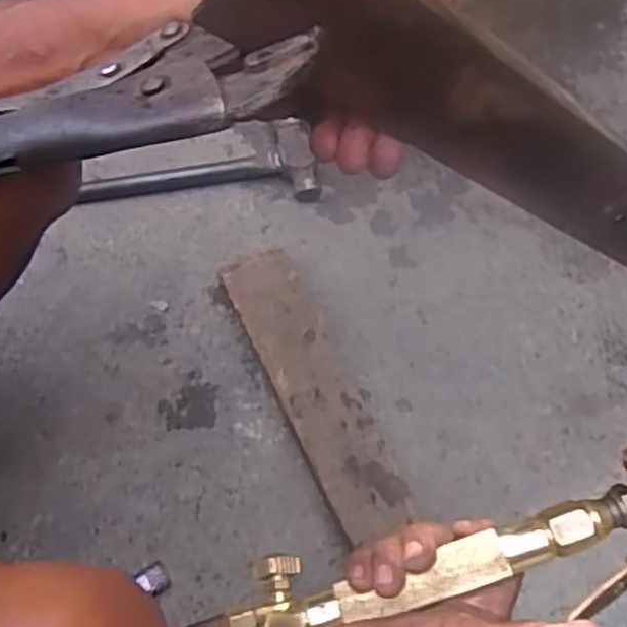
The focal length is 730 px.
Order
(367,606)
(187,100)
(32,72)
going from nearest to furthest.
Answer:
1. (187,100)
2. (32,72)
3. (367,606)

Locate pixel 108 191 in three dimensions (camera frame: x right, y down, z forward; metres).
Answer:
(-0.214, -0.127, 0.735)

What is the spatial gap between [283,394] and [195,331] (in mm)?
117

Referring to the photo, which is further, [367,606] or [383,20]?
[367,606]

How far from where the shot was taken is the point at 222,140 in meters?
0.785

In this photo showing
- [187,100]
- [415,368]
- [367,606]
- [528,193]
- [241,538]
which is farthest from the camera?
[415,368]

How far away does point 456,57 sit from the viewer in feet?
0.916

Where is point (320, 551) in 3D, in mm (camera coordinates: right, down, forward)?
(5, 205, 648)

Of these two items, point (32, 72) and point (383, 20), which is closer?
point (383, 20)

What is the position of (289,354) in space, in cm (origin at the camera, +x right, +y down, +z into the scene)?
(-2.3, 3.6, 65.9)

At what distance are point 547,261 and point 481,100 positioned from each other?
0.481 metres

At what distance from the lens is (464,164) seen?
328 millimetres

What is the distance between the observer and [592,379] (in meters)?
0.719

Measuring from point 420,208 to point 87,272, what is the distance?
35.0cm

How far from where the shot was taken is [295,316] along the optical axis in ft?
2.211

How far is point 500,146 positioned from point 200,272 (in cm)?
44.7

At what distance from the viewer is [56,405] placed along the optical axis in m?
0.673

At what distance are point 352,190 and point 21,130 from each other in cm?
53.3

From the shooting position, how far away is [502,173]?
1.106 ft

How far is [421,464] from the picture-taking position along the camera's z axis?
2.221 ft

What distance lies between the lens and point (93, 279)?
0.717m

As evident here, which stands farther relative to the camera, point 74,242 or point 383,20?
point 74,242

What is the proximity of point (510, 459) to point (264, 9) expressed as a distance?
544 millimetres
